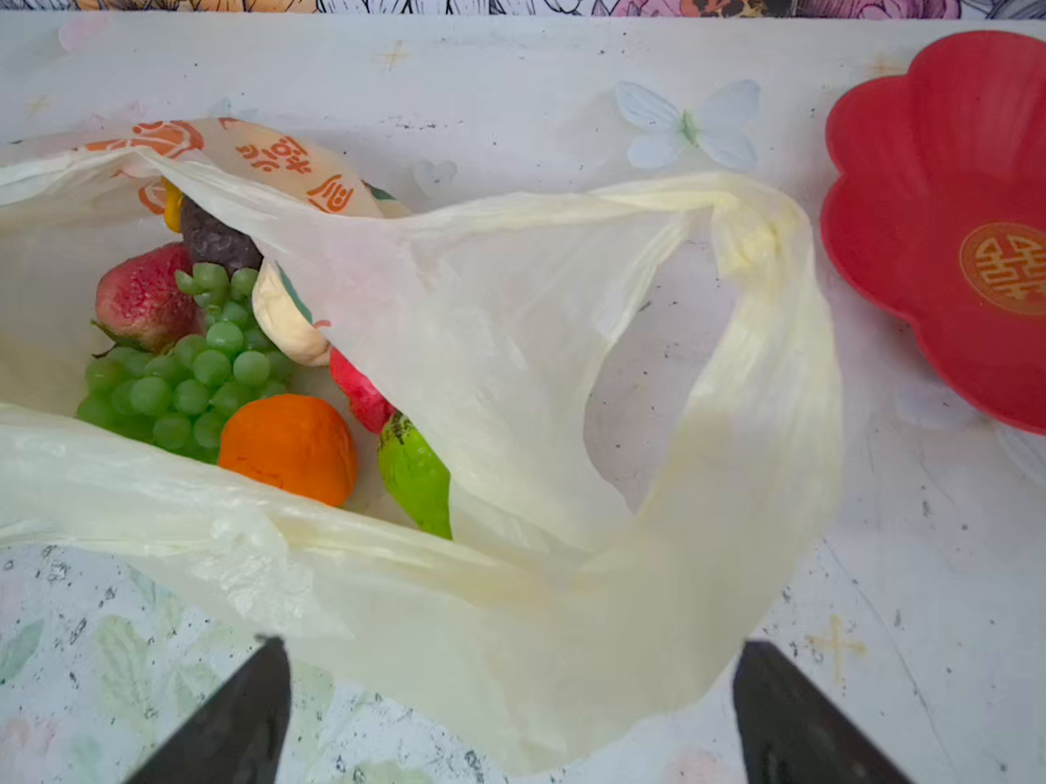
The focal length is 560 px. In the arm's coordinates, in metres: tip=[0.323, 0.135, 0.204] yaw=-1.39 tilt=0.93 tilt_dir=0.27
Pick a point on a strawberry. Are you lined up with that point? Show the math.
Strawberry: at (137, 297)
Going straight down, the gripper lands at: (560, 659)
Offset right in the picture ≈ -0.237 m
Offset up in the picture ≈ 0.181 m
Picture right, in the arm's axes = (cos(yaw), sin(yaw)) = (cos(-1.39), sin(-1.39)) = (0.180, -0.984)
Picture up, in the arm's axes = (-sin(yaw), cos(yaw)) = (0.984, 0.180)
Move = offset right * picture right + offset up * picture up = -0.237 * (0.180, -0.984) + 0.181 * (0.984, 0.180) = (0.135, 0.266) m
Target = tip + move = (0.323, 0.135) + (0.135, 0.266) = (0.458, 0.401) m
Length of the move = sqrt(0.135^2 + 0.266^2) = 0.298 m
Lined up (within 0.02 m)? 0.298 >= 0.02, so no
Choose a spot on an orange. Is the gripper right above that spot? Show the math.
Orange: at (289, 448)
Going straight down, the gripper lands at: (560, 659)
Offset right in the picture ≈ -0.123 m
Offset up in the picture ≈ 0.087 m
Picture right, in the arm's axes = (cos(yaw), sin(yaw)) = (cos(-1.39), sin(-1.39)) = (0.180, -0.984)
Picture up, in the arm's axes = (-sin(yaw), cos(yaw)) = (0.984, 0.180)
Move = offset right * picture right + offset up * picture up = -0.123 * (0.180, -0.984) + 0.087 * (0.984, 0.180) = (0.063, 0.137) m
Target = tip + move = (0.323, 0.135) + (0.063, 0.137) = (0.386, 0.272) m
Length of the move = sqrt(0.063^2 + 0.137^2) = 0.151 m
Lined up (within 0.02 m)? 0.151 >= 0.02, so no
